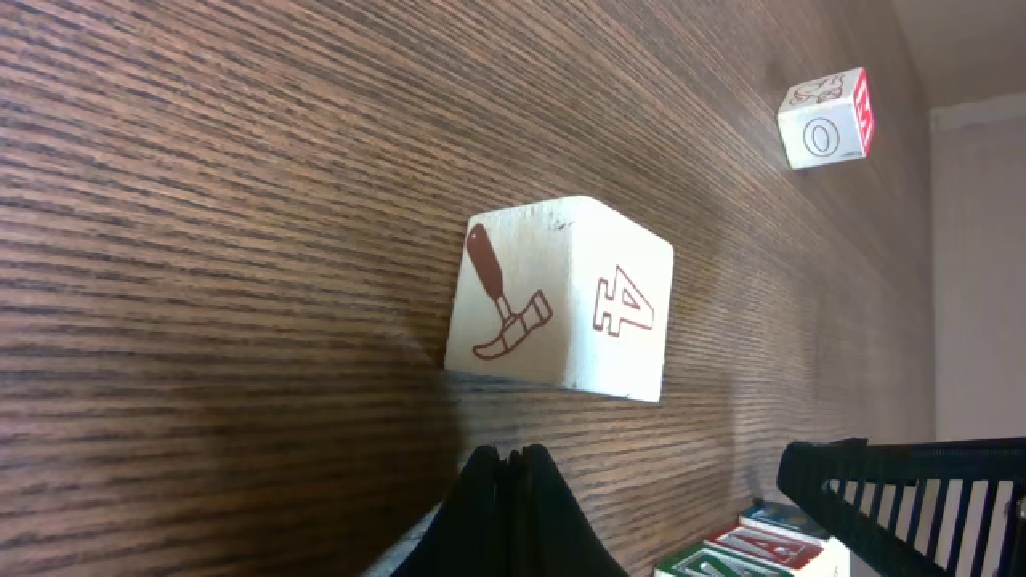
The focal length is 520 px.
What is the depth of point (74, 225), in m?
0.061
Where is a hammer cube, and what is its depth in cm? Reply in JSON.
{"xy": [560, 298], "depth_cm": 7.9}
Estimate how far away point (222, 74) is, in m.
0.073
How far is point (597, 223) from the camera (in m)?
0.082
